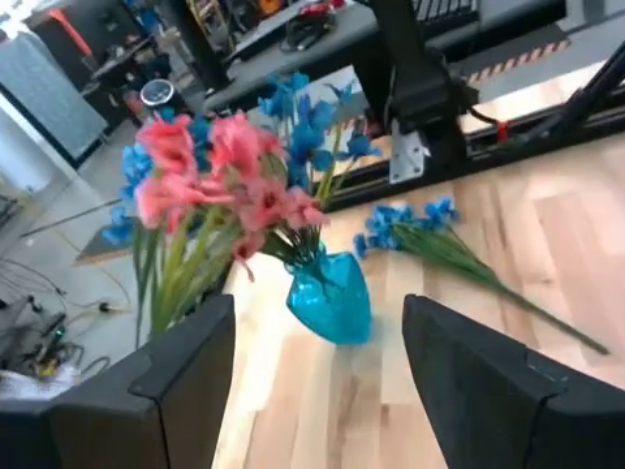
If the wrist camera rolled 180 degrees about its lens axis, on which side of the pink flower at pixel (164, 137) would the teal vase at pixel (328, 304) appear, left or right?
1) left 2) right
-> 1
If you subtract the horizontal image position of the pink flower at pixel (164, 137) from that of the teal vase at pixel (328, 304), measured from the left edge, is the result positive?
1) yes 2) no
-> 1
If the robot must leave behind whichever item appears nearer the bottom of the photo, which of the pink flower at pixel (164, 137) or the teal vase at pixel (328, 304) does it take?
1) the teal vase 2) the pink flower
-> 2
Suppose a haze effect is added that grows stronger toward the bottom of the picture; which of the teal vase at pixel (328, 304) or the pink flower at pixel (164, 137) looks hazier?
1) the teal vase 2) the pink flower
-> 1
